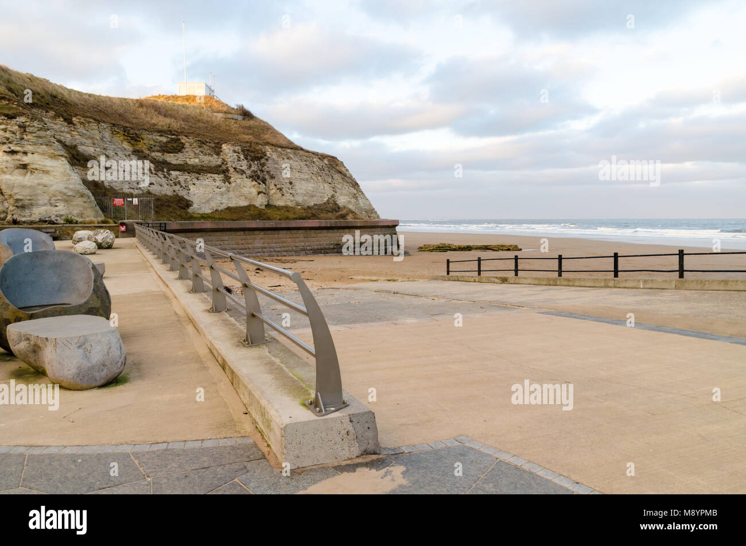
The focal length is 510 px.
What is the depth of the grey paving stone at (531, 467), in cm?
298.2
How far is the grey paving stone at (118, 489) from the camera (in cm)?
265.4
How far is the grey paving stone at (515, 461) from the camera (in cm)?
307.0
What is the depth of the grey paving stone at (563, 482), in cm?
281.2
